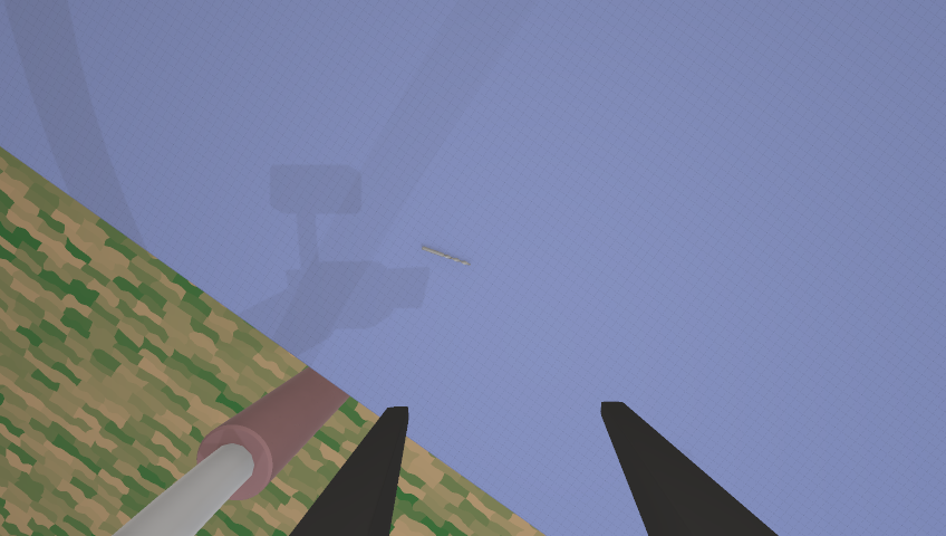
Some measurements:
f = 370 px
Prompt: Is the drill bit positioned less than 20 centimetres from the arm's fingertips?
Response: No

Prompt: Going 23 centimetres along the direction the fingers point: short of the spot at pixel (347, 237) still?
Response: Yes

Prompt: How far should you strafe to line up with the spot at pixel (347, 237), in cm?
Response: Left 15.0 centimetres

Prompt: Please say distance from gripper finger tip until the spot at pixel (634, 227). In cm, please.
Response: 34.0 centimetres

